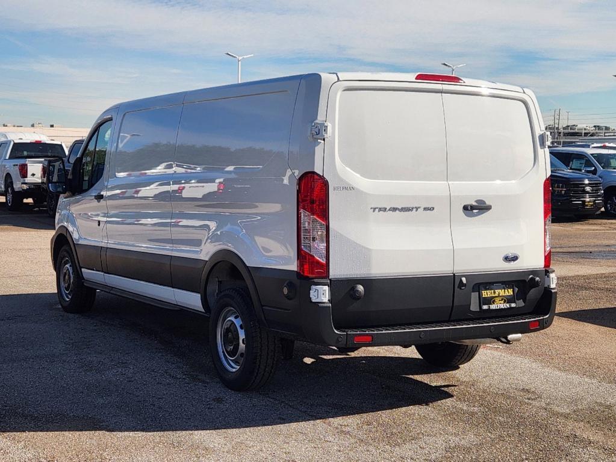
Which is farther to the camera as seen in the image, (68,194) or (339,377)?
(68,194)

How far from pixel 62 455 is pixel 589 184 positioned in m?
20.1

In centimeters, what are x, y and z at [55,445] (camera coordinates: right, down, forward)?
(-149, 127, 487)

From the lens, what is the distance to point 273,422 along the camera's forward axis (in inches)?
210

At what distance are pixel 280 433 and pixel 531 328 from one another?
2006 millimetres

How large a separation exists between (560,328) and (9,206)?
19.6m

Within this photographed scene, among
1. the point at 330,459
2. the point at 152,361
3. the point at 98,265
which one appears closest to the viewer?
the point at 330,459

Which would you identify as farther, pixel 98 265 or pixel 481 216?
pixel 98 265

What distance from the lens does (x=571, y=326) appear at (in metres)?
8.62

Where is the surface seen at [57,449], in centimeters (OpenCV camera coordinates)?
(-146, 127, 481)

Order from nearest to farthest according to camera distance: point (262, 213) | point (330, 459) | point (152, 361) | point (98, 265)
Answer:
point (330, 459), point (262, 213), point (152, 361), point (98, 265)

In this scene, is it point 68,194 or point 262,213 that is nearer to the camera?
point 262,213

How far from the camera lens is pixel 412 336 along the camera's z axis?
214 inches

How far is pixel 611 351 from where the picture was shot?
7543mm

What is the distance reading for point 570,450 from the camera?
4.85m

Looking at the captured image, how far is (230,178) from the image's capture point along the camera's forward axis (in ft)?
20.0

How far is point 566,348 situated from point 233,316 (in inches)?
132

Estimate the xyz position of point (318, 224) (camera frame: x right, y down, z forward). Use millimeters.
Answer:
(69, -41, 5281)

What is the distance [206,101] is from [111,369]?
2.27 metres

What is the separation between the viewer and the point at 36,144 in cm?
2455

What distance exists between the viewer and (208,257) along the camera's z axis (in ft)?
21.0

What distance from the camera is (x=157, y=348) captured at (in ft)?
24.2

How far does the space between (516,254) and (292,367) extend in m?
2.08
